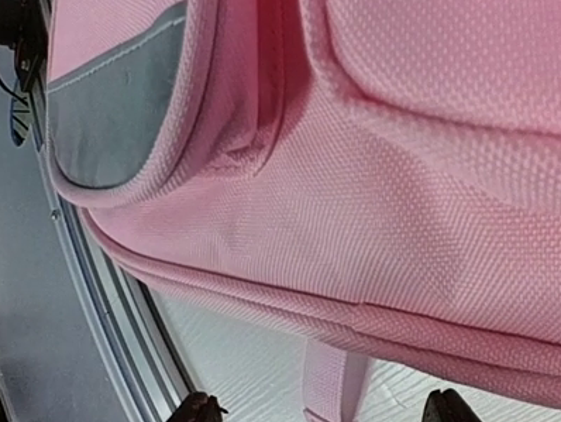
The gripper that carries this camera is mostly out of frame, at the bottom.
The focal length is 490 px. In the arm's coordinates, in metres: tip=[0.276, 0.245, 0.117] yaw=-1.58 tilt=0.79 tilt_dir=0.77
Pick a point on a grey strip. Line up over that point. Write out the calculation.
Grey strip: pixel (109, 103)
Where the gripper would land: (498, 303)
Error right in the image: about -0.033 m
Error up in the image: about 0.064 m
Image right, in the arm's axes = (cos(yaw), sin(yaw)) = (cos(-1.58), sin(-1.58)) = (-0.009, -1.000)
Image up, in the arm's axes = (-sin(yaw), cos(yaw)) = (1.000, -0.009)
Move = error right * image right + error up * image up = -0.033 * (-0.009, -1.000) + 0.064 * (1.000, -0.009) = (0.064, 0.032) m
Target = tip + move = (0.276, 0.245) + (0.064, 0.032) = (0.340, 0.277) m
Distance to move = sqrt(0.064^2 + 0.032^2) = 0.072 m
Lined up already (within 0.02 m)? 0.072 >= 0.02, so no
